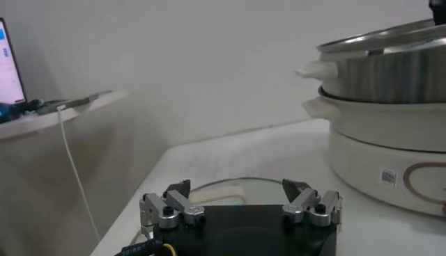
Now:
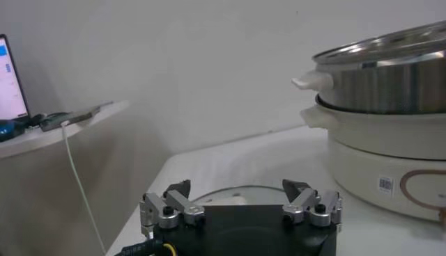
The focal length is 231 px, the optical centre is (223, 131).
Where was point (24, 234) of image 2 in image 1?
[20, 222]
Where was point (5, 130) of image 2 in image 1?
[0, 112]
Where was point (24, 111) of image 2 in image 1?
[22, 97]
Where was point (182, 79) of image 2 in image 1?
[182, 70]
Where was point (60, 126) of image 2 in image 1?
[57, 110]
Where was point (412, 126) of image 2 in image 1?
[418, 117]
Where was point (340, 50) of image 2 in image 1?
[346, 41]
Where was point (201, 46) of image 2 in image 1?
[202, 37]
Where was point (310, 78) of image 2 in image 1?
[314, 67]
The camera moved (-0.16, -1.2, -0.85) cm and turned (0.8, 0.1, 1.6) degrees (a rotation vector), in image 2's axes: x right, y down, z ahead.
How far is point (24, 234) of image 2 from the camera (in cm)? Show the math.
Match in image 1: (20, 222)
Lens distortion: small
With the camera's turn undone = (20, 222) rotated by (-0.8, -0.1, -1.6) degrees = (21, 232)
Disparity in x = 21 - 24 = -3 px, too small to triangulate
Depth by eye ≈ 89.4 cm
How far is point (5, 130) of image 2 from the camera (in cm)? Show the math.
Match in image 1: (0, 112)
Lens distortion: small
With the camera's turn undone = (0, 112) rotated by (-0.8, -0.1, -1.6) degrees = (-1, 121)
Disparity in y = 121 - 130 = -9 px, too small to triangulate
Depth by eye ≈ 39.4 cm
